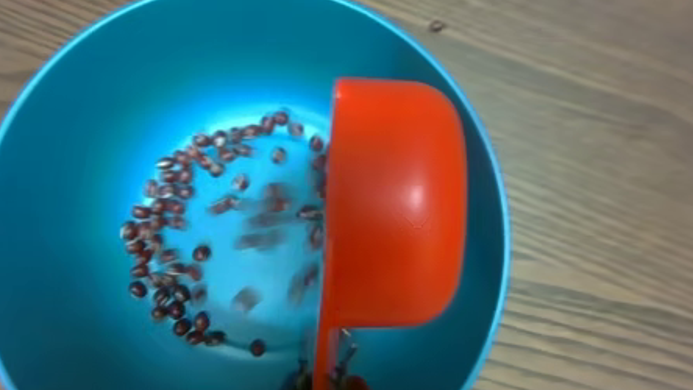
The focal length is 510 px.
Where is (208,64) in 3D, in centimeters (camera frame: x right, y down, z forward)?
(-5.3, -5.0, 19.5)

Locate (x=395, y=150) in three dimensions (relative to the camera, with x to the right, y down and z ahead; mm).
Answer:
(10, -9, 105)

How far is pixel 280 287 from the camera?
0.220m

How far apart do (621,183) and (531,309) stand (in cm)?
8.3

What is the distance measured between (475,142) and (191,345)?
0.143m

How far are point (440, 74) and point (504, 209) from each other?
4.7 cm

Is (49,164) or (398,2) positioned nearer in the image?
(49,164)

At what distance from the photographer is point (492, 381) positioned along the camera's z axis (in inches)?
10.01

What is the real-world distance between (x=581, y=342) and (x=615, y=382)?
0.027 metres

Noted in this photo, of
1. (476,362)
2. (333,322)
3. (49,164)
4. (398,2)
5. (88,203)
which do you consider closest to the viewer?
(333,322)

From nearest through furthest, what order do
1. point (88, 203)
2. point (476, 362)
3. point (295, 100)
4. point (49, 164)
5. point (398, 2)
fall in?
point (476, 362)
point (49, 164)
point (88, 203)
point (295, 100)
point (398, 2)

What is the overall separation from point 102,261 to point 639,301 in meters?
0.259

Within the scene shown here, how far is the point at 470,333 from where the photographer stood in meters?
0.162

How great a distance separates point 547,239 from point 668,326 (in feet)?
0.257

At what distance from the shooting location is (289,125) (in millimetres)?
222

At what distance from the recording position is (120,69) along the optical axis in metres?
0.176

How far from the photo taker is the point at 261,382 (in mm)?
207

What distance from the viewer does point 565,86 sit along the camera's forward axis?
0.272 m

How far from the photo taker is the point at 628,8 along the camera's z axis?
279 millimetres

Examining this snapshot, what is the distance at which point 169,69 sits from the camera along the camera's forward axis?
0.619 ft

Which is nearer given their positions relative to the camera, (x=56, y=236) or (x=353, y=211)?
(x=353, y=211)

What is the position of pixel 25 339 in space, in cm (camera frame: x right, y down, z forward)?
(-10.3, 4.6, 15.8)

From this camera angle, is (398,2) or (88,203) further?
(398,2)
